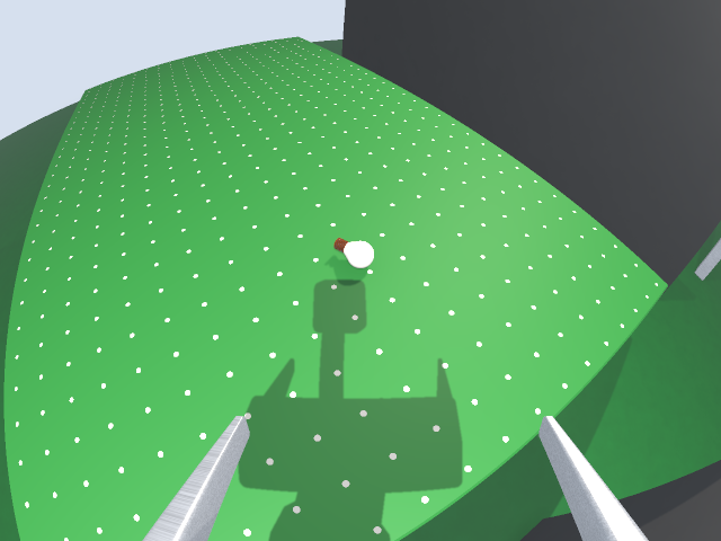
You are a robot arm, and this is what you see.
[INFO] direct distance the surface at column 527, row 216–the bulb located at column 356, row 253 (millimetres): 233
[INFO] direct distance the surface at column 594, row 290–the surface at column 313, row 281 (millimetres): 295
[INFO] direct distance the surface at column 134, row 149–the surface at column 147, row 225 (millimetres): 233
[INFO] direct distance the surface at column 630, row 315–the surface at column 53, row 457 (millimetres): 569
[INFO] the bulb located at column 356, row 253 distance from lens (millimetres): 322
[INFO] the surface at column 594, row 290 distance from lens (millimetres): 331
